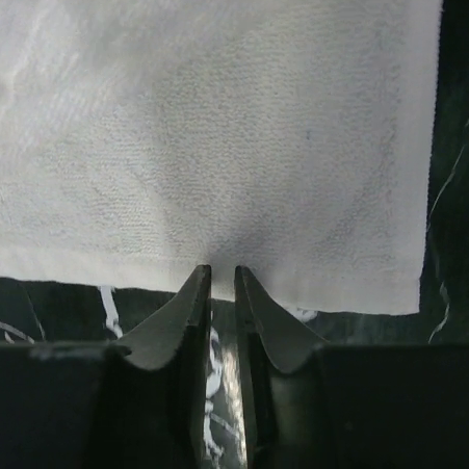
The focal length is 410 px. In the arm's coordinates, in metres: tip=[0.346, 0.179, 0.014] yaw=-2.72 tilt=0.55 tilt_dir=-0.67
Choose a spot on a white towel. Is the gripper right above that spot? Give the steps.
White towel: at (133, 128)
Where the gripper would land: (223, 274)
Gap right in the image ≈ -0.030 m
Gap up in the image ≈ 0.053 m
Image right, in the arm's axes = (cos(yaw), sin(yaw)) = (cos(-2.72), sin(-2.72)) = (-0.912, -0.409)
Image up, in the arm's axes = (-sin(yaw), cos(yaw)) = (0.409, -0.912)
Move = gap right × image right + gap up × image up = -0.030 × (-0.912, -0.409) + 0.053 × (0.409, -0.912) = (0.049, -0.036) m
Goal = tip + move = (0.346, 0.179) + (0.049, -0.036) = (0.395, 0.143) m
Distance to move = √(0.049² + (-0.036)²) = 0.061 m
Lined up (within 0.02 m)? 0.061 ≥ 0.02, so no
